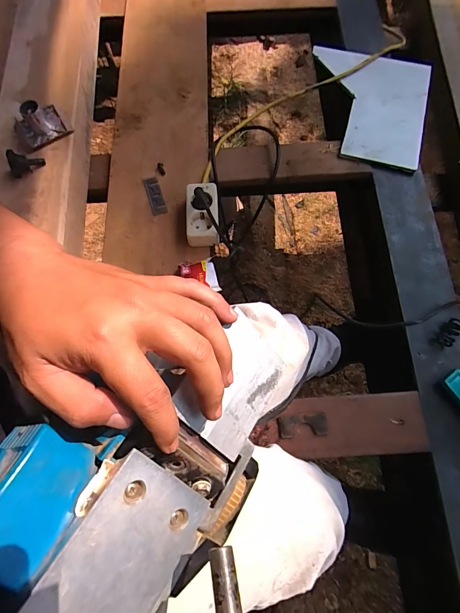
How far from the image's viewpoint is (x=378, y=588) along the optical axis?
4.171 feet

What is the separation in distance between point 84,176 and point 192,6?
573mm

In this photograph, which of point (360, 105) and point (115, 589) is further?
point (360, 105)

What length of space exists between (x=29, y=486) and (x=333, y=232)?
5.859 ft

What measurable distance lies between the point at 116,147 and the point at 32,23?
32.3cm

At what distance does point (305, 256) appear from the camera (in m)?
1.702

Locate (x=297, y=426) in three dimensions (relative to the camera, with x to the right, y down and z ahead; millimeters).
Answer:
(106, 189, 521)

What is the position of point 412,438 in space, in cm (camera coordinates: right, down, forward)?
(28.2, 20.3, 51.4)

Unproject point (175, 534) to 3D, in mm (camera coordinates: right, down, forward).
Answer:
(-35, 144, 211)

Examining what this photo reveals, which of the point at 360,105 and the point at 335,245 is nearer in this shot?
the point at 360,105

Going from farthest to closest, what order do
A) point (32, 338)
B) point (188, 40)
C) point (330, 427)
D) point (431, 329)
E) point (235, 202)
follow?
point (235, 202) > point (188, 40) > point (431, 329) > point (330, 427) > point (32, 338)

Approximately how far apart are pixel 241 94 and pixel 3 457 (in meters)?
2.352

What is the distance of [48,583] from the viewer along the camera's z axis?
0.166 metres

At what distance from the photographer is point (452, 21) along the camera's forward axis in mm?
942

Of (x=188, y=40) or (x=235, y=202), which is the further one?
(x=235, y=202)

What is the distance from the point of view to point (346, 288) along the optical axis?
1.622 meters

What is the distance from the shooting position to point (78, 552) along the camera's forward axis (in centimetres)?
17.6

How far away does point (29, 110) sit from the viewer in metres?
0.572

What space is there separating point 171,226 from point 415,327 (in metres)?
0.467

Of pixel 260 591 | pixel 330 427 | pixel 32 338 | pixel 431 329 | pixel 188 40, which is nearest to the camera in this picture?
pixel 32 338

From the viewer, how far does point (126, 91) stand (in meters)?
0.735

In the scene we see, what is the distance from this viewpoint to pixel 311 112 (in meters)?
2.055

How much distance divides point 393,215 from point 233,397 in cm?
55.4
